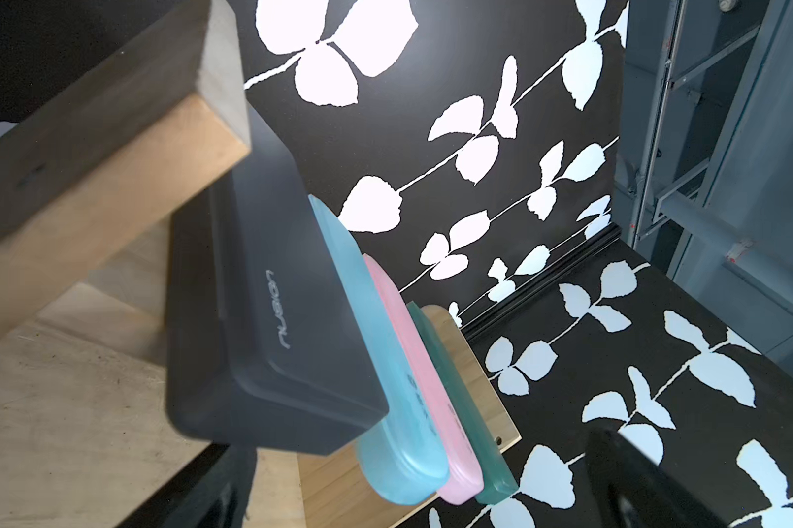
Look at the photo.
teleop check: sideways distance from claw to the dark green case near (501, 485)? Give it in meters. Roughly is fine. Tell me briefly.
Estimate: 0.06 m right.
Per the end effector's camera, does it need to go up or down to point at the dark green case? Answer in a sentence.
The answer is down.
What's the depth of the dark green case in this frame? Give it in meters. Roughly is fine. Tell me briefly.
Roughly 0.27 m from the viewpoint.
